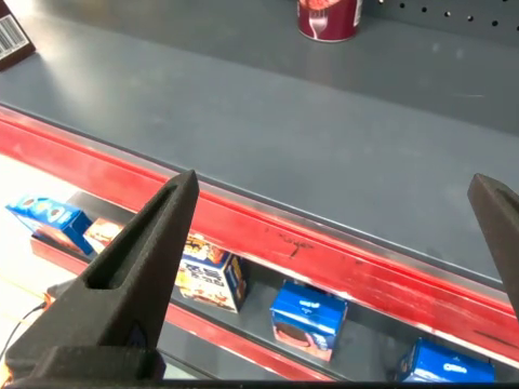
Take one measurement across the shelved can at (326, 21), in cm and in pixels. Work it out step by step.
Actual size ≈ 7.1 cm
Edge pixels: (297, 21), (359, 21)
Apparent size = 359 - 297 = 62 px
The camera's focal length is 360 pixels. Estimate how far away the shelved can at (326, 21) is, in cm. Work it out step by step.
Distance from the camera = focal length · actual size / apparent size = 360 · 7.1 / 62 = 41.2 cm
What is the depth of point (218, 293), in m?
0.550
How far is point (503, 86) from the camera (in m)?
0.359
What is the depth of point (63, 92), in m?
0.333
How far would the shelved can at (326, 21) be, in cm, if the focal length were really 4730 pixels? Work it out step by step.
Distance from the camera = focal length · actual size / apparent size = 4730 · 7.1 / 62 = 541.7 cm
